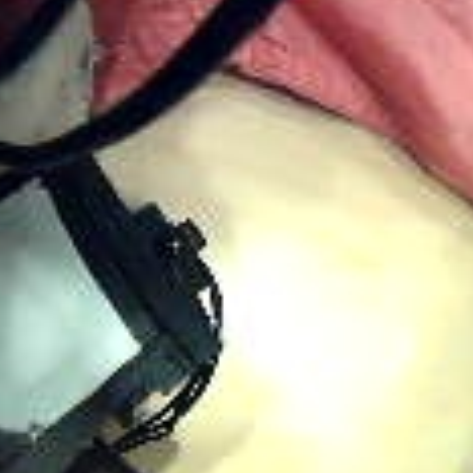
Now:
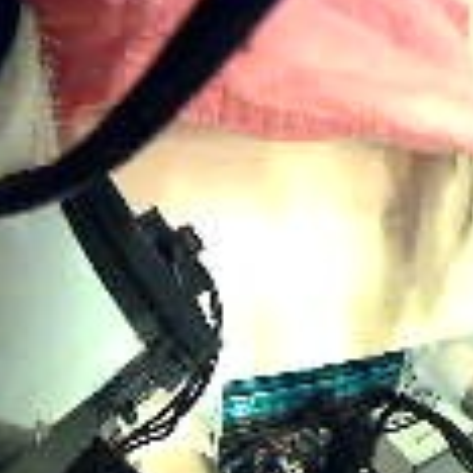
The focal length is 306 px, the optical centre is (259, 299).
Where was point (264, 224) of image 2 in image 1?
[406, 389]
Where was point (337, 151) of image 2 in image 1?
out of view
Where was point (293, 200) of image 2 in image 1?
[450, 341]
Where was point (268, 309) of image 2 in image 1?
out of view
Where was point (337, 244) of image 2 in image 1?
out of view
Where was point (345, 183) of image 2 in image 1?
out of view
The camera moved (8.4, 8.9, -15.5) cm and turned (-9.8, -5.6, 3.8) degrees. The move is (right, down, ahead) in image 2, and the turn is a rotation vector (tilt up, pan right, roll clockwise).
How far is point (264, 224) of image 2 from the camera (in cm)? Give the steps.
In image 1: (406, 389)
Lens distortion: too large to triangulate
Depth by eye: about 29.3 cm
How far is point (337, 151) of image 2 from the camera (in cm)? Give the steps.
In image 1: out of view, so can't triangulate
Depth by eye: about 28.9 cm
